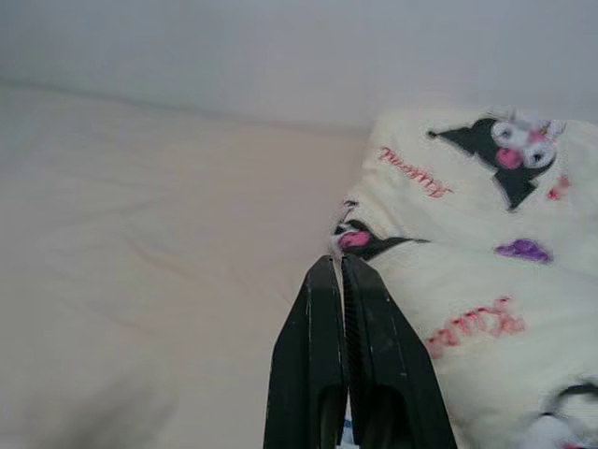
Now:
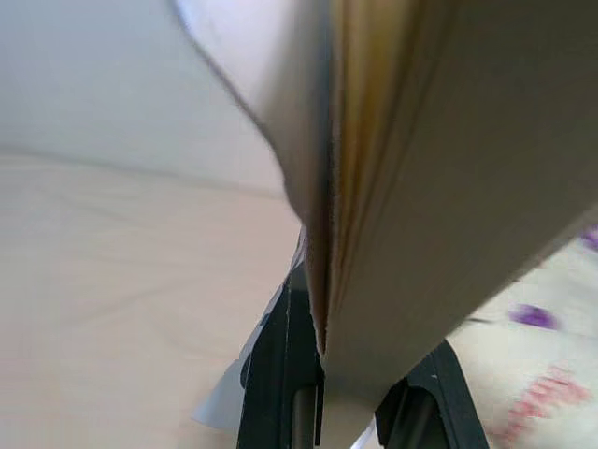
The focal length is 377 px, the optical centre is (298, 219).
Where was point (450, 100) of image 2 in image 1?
out of view
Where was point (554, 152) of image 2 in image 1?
out of view
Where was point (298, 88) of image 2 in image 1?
out of view
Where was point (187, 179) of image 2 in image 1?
[186, 108]
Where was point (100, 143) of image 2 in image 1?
[111, 80]
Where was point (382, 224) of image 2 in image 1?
out of view
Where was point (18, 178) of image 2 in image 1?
[48, 115]
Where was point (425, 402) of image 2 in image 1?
on the gripper
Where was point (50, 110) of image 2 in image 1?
[69, 52]
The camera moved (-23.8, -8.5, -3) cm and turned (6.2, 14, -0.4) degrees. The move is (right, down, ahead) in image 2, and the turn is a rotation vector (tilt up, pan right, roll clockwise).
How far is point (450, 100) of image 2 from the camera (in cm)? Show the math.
Match in image 1: out of view, so can't triangulate
Depth ≈ 4.8 cm
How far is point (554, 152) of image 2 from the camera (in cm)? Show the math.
Match in image 1: out of view, so can't triangulate
Depth ≈ 4.6 cm
